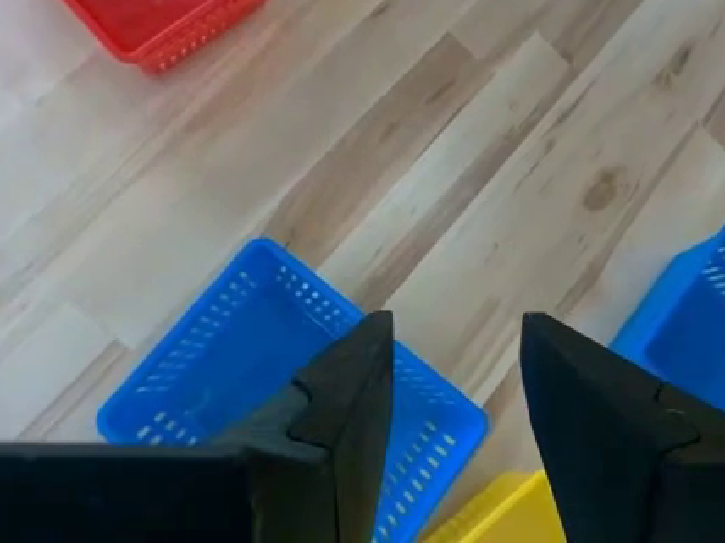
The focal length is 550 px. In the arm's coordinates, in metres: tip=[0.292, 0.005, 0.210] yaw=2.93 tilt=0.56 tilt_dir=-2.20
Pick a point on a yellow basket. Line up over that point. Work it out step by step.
Yellow basket: at (490, 516)
Spot straight below the gripper: (342, 336)
Offset right in the picture ≈ 0.070 m
Offset up in the picture ≈ -0.091 m
Picture right, in the arm's axes = (cos(yaw), sin(yaw)) = (cos(2.93), sin(2.93)) = (-0.978, 0.210)
Picture up, in the arm's axes = (-sin(yaw), cos(yaw)) = (-0.210, -0.978)
Move = offset right × picture right + offset up × picture up = 0.070 × (-0.978, 0.210) + (-0.091) × (-0.210, -0.978) = (-0.049, 0.104) m
New position = tip + move = (0.292, 0.005) + (-0.049, 0.104) = (0.243, 0.109) m
Distance to move = √((-0.049)² + 0.104²) = 0.115 m
Lined up before moving (within 0.02 m)? 0.115 ≥ 0.02, so no
